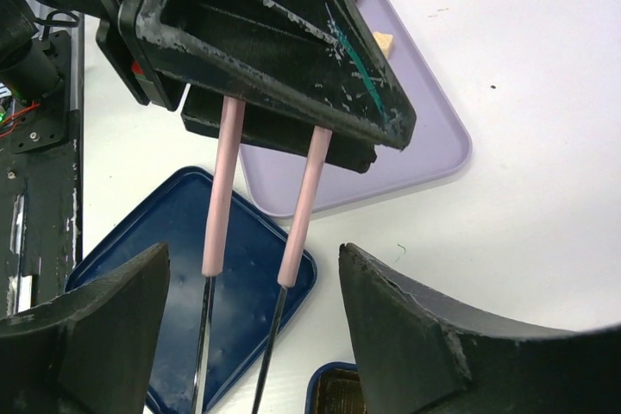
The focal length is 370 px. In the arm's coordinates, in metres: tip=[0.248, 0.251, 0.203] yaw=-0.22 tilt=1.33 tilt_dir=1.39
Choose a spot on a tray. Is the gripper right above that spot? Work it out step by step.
Tray: at (166, 219)
Going straight down, the gripper lands at: (252, 250)
Offset right in the image ≈ -0.117 m
Offset up in the image ≈ 0.104 m
Image right, in the arm's axes = (cos(yaw), sin(yaw)) = (cos(-0.22), sin(-0.22)) = (0.976, -0.218)
Image up, in the arm's axes = (-sin(yaw), cos(yaw)) = (0.218, 0.976)
Move = offset right × image right + offset up × image up = -0.117 × (0.976, -0.218) + 0.104 × (0.218, 0.976) = (-0.092, 0.127) m
New position = tip + move = (0.248, 0.251) + (-0.092, 0.127) = (0.156, 0.378) m
Distance to move = √((-0.092)² + 0.127²) = 0.157 m
Lined up (within 0.02 m)? 0.157 ≥ 0.02, so no
